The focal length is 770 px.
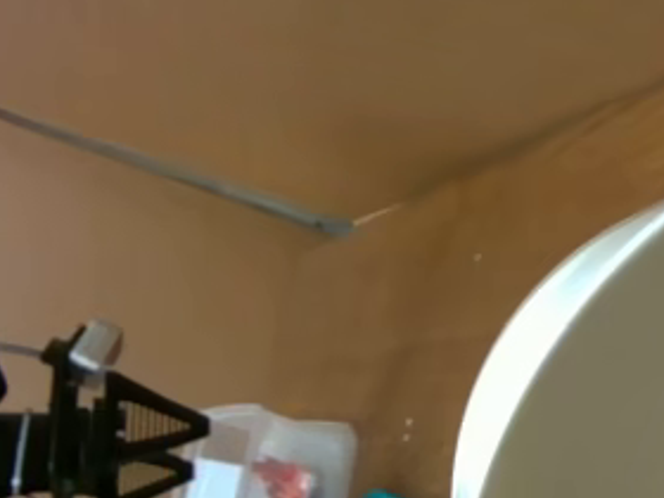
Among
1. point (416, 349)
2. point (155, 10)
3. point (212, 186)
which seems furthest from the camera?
point (212, 186)

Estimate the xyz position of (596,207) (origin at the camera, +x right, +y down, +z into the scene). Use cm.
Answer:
(18.4, -2.9, 51.8)

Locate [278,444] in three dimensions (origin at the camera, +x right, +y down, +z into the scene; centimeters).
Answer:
(-5.3, 20.4, 80.8)

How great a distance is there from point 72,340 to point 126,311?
522 millimetres

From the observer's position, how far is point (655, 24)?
17.56 inches

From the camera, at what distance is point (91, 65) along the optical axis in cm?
74.3

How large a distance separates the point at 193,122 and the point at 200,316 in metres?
0.417

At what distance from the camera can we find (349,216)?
0.994 metres

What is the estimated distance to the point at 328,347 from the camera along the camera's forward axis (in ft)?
3.171

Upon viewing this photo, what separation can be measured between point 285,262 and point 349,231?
19.1 cm

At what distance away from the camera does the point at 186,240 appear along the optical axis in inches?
45.86

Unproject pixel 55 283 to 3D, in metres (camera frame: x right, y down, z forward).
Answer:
(-0.368, 0.049, 1.116)

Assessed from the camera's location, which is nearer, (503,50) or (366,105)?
(503,50)

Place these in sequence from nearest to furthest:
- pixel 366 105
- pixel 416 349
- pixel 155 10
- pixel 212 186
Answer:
pixel 155 10
pixel 366 105
pixel 416 349
pixel 212 186

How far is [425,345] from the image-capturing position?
0.704 meters

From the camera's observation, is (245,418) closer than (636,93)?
No

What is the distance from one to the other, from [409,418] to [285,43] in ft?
1.096

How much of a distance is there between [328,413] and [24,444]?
396mm

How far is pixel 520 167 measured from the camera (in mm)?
646

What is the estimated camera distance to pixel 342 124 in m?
0.716

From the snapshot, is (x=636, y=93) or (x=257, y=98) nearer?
(x=636, y=93)

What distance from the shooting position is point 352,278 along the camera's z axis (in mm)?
965

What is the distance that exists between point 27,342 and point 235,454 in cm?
39.0
